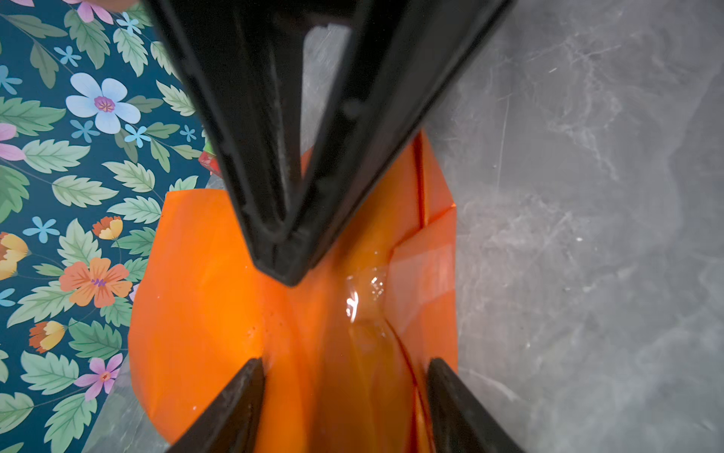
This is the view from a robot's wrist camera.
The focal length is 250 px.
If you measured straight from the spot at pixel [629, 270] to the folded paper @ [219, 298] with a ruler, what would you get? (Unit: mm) 180 mm
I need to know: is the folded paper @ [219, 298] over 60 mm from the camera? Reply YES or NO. YES
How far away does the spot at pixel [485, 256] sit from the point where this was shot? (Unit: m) 0.137 m
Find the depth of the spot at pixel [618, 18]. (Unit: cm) 14.4 cm
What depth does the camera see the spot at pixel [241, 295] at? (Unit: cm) 12.1 cm
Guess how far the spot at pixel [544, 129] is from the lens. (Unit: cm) 14.4 cm
